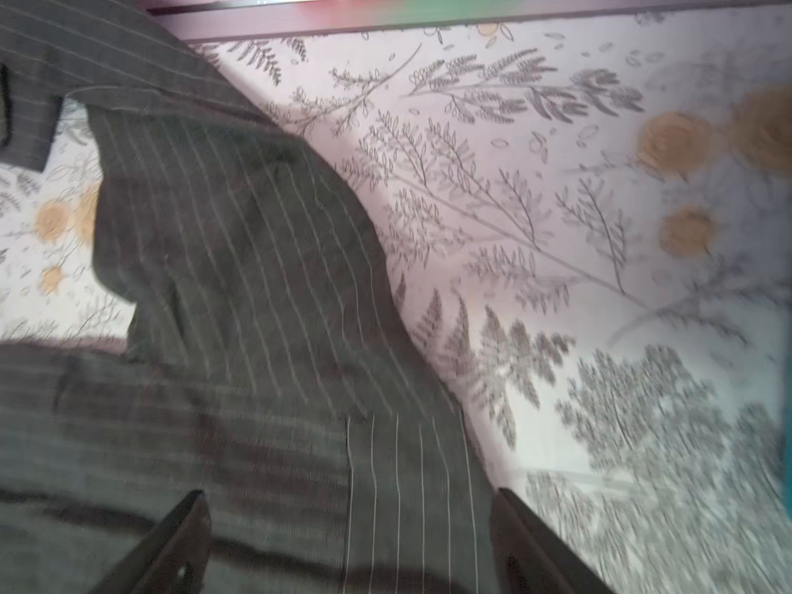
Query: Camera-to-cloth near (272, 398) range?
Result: Looks like 0.192 m.
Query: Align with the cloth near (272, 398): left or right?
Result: The cloth near (272, 398)? left.
